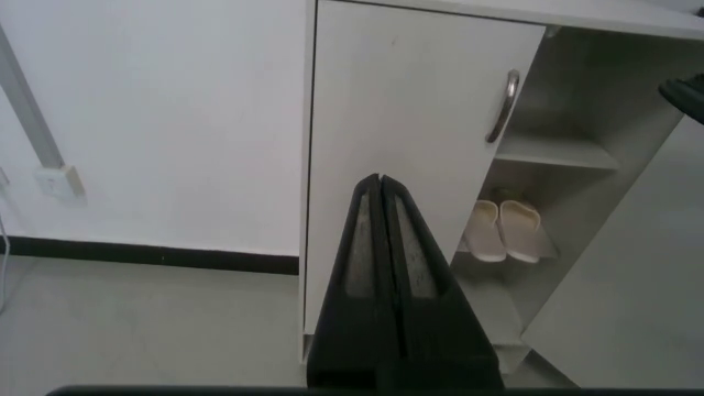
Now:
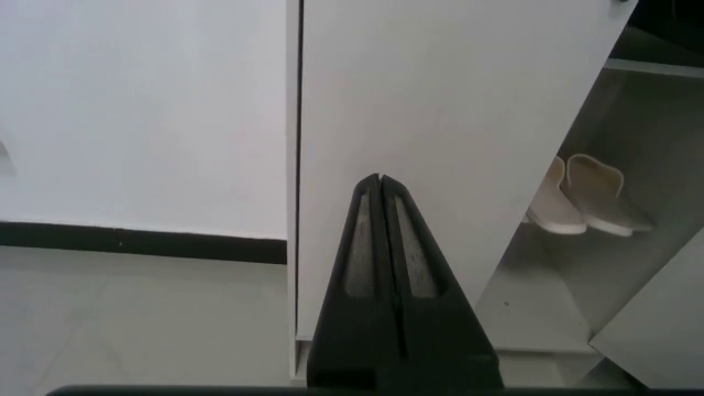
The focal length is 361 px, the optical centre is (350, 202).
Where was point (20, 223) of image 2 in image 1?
[88, 243]
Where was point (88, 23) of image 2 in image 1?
[158, 107]
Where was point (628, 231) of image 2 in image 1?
[535, 259]
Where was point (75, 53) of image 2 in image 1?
[146, 125]
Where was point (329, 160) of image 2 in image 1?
[330, 223]
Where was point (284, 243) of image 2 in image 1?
[297, 257]
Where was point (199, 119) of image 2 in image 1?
[233, 169]
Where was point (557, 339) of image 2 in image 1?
[497, 334]
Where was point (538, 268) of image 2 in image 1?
[489, 280]
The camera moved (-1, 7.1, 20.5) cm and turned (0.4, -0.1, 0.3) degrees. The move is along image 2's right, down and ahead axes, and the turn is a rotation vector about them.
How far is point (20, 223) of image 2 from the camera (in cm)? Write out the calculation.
Same point in image 1: (88, 243)
Lens distortion: small
Without the rotation = (88, 243) rotated by (-0.4, 0.1, -0.3) degrees = (89, 247)
Shift in x = 89 − 20 = 69 px
Pixels from centre = 89 − 350 = -261 px
Depth = (focal length × move right − pixels from centre × move ahead) / shift = (361 × (-1) − (-261) × 20.5) / 69 = (-361 − (-5350.5)) / 69 = 4989.5 / 69 = 72.3 cm
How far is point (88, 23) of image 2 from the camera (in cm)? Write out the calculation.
Same point in image 1: (158, 107)
Lens distortion: small
Without the rotation = (158, 107) rotated by (-0.4, 0.1, -0.3) degrees = (159, 111)
Shift in y = 111 − 23 = 88 px
Pixels from centre = 111 − 202 = -91 px
Depth = (focal length × move down − pixels from centre × move ahead) / shift = (361 × 7.1 − (-91) × 20.5) / 88 = (2563.1 − (-1865.5)) / 88 = 4428.6 / 88 = 50.3 cm
